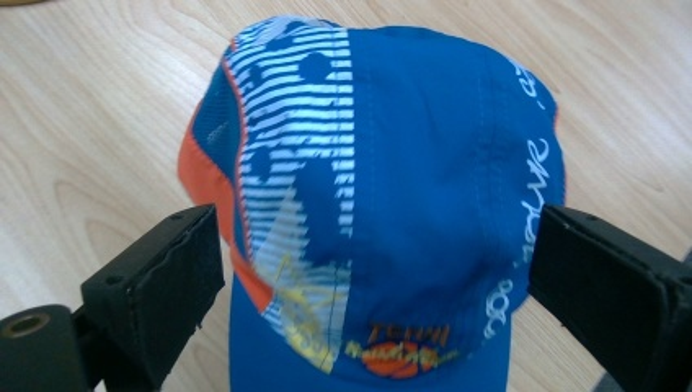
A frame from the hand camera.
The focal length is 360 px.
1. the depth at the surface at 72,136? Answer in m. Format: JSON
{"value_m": 0.201}
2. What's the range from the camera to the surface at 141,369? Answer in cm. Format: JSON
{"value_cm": 6.1}
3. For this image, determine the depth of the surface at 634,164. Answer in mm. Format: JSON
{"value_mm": 250}
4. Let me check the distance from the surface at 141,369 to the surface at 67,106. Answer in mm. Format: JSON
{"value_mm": 207}
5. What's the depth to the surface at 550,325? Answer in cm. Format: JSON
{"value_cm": 21.8}
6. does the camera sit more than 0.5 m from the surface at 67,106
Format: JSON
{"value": false}
